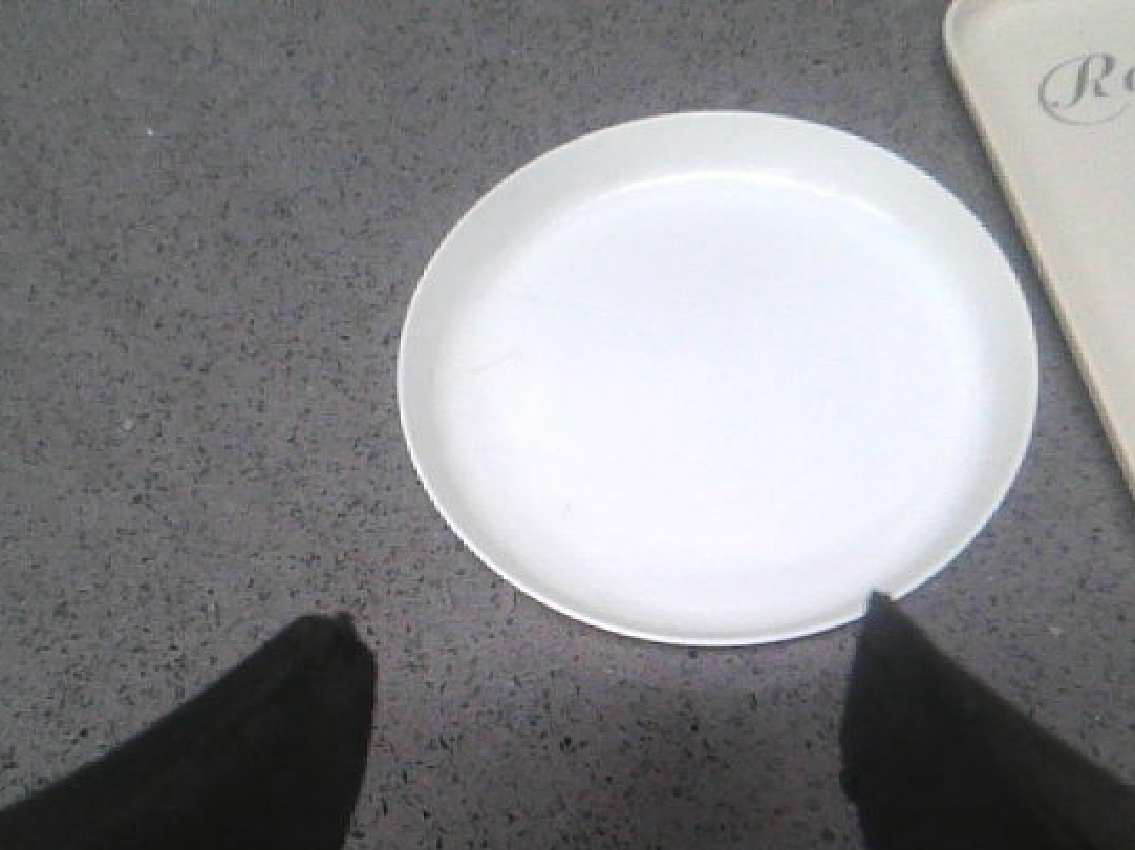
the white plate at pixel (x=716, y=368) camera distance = 320 mm.
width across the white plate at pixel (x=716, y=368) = 182 mm.
